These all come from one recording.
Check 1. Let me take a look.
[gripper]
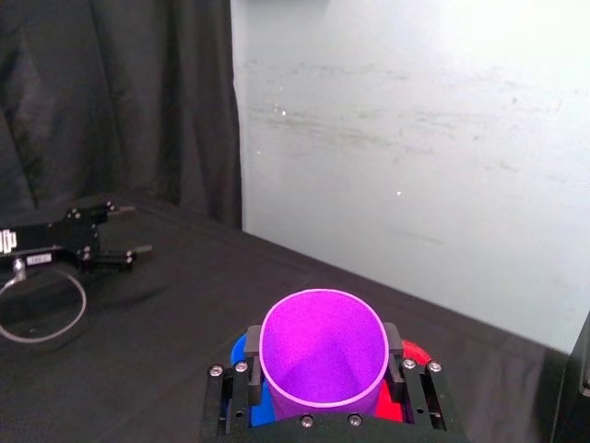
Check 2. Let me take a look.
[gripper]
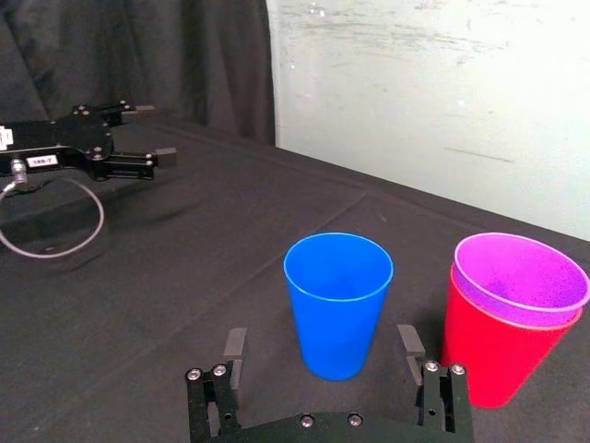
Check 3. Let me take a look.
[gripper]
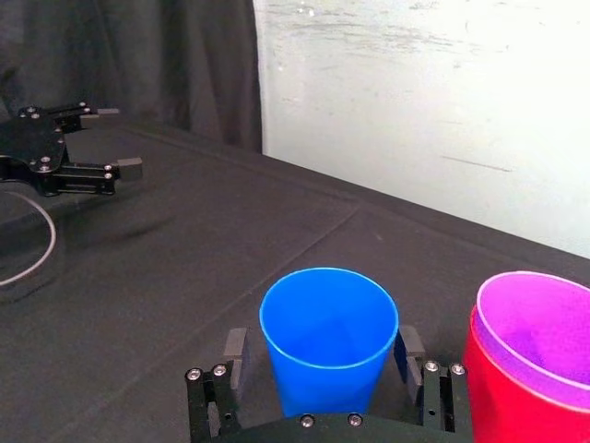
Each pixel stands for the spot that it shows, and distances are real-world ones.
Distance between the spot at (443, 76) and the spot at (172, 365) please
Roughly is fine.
It's about 0.61 metres.
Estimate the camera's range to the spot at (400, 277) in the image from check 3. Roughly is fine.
Somewhere near 0.32 metres.
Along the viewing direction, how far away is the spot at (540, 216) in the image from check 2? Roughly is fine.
Its depth is about 0.65 metres.
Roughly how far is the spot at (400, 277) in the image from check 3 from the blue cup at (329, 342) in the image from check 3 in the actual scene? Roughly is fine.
roughly 0.12 metres
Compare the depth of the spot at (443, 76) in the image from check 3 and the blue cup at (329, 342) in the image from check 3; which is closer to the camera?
The blue cup at (329, 342) in the image from check 3 is nearer.
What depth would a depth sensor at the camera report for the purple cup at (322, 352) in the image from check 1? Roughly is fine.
0.19 metres, roughly.
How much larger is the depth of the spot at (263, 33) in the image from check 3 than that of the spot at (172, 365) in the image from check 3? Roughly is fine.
By about 0.57 metres.
